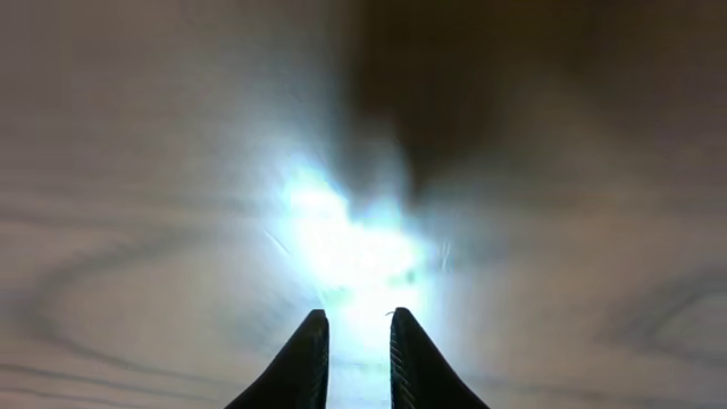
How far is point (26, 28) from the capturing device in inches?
4.01

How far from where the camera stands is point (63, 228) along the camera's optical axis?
0.131 meters

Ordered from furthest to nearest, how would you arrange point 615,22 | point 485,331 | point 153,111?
point 485,331 → point 153,111 → point 615,22

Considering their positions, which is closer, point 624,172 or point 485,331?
point 624,172

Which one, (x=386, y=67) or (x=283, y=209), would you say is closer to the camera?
(x=386, y=67)

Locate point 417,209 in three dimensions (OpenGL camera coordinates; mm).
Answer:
(18, -2, -114)

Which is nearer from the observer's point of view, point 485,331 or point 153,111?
point 153,111

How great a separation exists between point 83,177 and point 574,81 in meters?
0.151

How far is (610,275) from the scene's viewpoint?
0.117m

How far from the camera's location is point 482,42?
0.093 meters

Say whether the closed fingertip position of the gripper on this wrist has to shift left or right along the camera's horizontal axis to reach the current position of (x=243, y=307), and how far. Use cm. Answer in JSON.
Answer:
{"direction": "left", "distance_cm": 4.3}

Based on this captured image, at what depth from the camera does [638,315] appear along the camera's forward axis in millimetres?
123

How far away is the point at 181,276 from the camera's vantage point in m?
0.135

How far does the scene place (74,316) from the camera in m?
0.149

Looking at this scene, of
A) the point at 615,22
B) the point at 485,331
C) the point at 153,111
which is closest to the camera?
the point at 615,22

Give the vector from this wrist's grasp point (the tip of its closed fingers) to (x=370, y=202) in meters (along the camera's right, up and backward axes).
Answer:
(0.004, 0.035, -0.020)

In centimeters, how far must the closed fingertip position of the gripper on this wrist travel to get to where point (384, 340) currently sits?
4.7

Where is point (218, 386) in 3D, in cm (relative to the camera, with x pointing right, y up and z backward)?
(-6.1, -8.0, -15.9)

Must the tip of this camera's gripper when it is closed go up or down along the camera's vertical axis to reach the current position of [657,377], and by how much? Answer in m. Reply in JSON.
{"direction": "down", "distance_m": 0.029}

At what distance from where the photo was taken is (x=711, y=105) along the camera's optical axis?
9.4 centimetres

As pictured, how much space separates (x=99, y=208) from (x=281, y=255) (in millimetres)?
64

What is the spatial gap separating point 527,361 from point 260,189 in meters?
0.115

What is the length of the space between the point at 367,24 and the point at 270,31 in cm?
2.5

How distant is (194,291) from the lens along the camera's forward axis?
137mm

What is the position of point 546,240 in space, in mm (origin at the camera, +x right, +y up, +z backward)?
(58, -12, -114)

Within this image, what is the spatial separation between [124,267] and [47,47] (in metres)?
0.075

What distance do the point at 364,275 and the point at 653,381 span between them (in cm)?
11.4
